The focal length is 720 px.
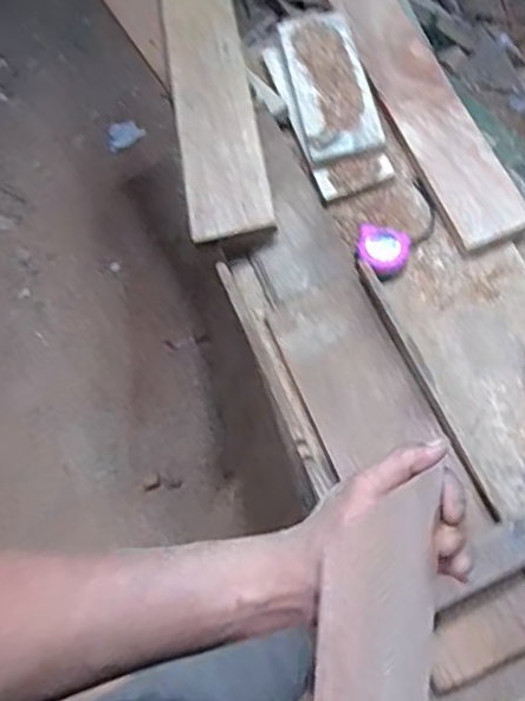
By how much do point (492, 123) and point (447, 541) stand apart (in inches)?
51.14

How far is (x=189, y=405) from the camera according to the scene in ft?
5.301

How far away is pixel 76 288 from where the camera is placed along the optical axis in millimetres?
1768

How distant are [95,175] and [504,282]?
48.91 inches

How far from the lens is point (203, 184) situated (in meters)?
0.934

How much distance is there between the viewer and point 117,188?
1795 mm

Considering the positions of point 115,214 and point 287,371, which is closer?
point 287,371

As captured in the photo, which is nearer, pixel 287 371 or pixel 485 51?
pixel 287 371

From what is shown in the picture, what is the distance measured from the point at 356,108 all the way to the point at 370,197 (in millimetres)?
139

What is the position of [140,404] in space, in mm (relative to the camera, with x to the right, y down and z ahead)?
(-265, 115, 1638)

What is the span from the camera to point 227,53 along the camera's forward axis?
1.042 metres

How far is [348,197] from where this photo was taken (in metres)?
1.005

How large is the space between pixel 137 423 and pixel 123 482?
0.128m

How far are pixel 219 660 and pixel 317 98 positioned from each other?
0.755m

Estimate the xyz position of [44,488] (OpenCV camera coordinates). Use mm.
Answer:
(-461, 291, 1627)

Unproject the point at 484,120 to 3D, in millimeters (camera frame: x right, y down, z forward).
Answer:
(485, -505, 1514)

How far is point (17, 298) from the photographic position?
1776mm

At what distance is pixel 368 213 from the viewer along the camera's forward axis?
995 mm

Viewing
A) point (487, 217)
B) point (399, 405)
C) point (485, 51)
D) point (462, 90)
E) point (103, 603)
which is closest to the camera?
point (103, 603)

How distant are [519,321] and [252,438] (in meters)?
0.784

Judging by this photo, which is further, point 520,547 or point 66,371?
point 66,371

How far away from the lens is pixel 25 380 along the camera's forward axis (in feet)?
5.633

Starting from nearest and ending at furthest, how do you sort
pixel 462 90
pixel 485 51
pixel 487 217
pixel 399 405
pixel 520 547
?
pixel 520 547 < pixel 399 405 < pixel 487 217 < pixel 462 90 < pixel 485 51
